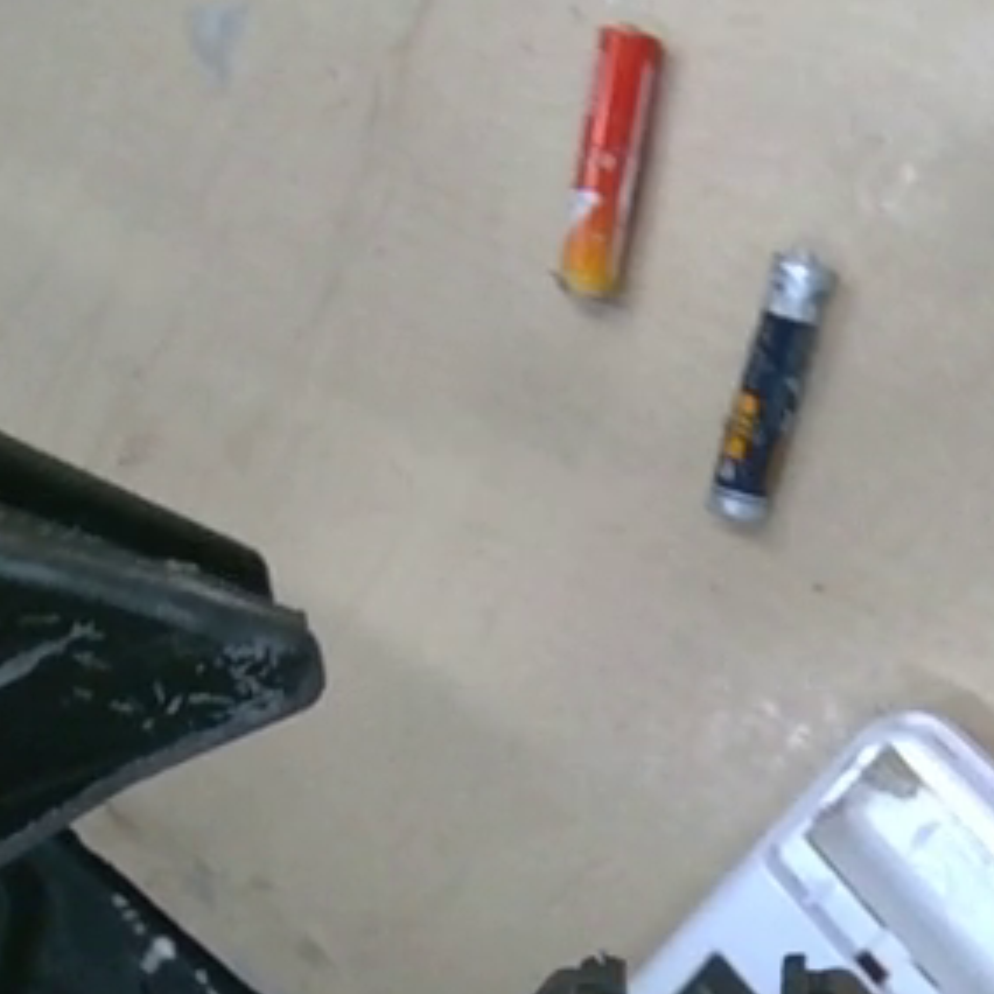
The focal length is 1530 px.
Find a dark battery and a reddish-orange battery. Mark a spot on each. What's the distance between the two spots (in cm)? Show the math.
Dark battery: at (754, 442), depth ≈ 24.1 cm
Reddish-orange battery: at (628, 57), depth ≈ 24.6 cm
Gap across the image ≈ 6.7 cm
Depth gap = 24.6 − 24.1 = 0.5 cm
Total distance = √(gap across the image² + depth gap²) = √(6.7² + 0.5²) = 6.7 cm
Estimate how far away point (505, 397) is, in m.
0.276
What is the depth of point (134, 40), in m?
0.315
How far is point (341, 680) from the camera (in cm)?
30.6
